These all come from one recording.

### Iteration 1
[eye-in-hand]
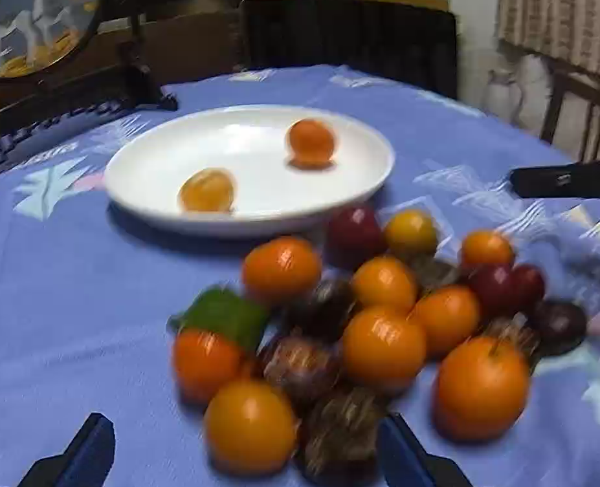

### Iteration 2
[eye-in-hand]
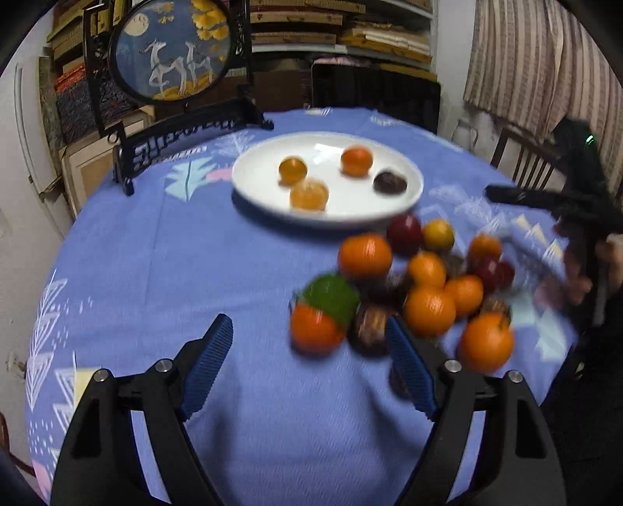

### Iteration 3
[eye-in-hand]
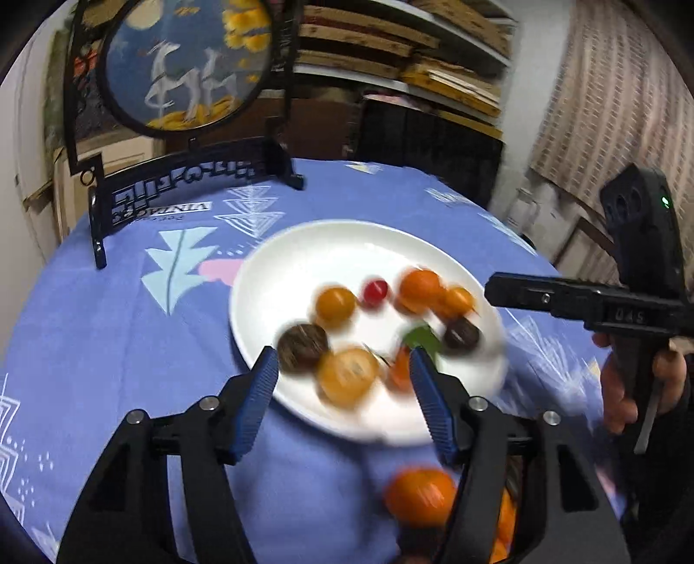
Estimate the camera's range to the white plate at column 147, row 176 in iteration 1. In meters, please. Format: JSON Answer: {"estimate_m": 0.355}
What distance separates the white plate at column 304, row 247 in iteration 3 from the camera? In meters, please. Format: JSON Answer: {"estimate_m": 0.290}

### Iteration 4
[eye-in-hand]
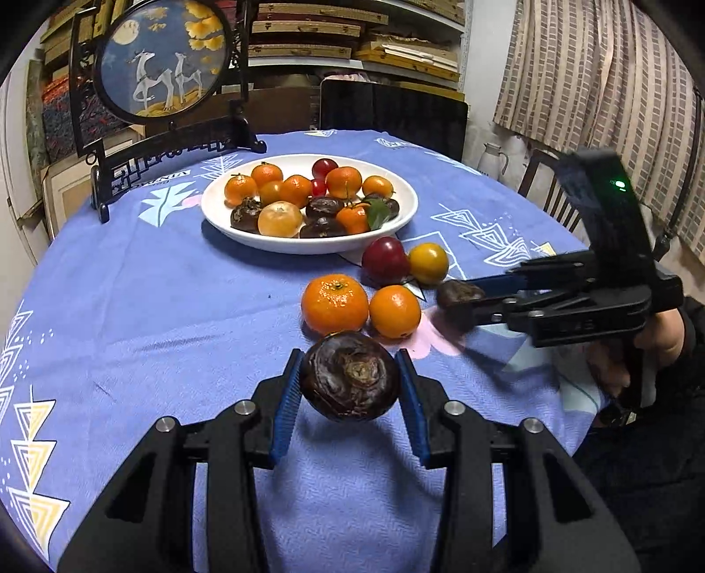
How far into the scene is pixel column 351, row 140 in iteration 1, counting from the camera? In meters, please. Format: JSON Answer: {"estimate_m": 0.405}
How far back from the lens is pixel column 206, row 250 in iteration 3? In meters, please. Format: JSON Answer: {"estimate_m": 0.297}
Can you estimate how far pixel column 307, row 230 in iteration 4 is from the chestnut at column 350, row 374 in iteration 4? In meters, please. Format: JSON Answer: {"estimate_m": 0.149}
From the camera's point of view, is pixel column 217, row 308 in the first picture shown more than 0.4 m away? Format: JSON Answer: {"estimate": false}
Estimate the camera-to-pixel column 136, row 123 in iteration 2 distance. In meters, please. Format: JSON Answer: {"estimate_m": 0.843}
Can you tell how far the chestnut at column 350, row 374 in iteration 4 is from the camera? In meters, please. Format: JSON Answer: {"estimate_m": 0.102}
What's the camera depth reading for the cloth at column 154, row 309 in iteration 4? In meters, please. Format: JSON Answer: {"estimate_m": 0.184}
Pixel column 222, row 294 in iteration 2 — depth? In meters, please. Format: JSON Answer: {"estimate_m": 0.194}
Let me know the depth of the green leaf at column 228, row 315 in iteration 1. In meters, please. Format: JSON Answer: {"estimate_m": 0.175}
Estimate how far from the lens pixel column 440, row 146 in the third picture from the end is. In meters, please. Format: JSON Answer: {"estimate_m": 0.490}
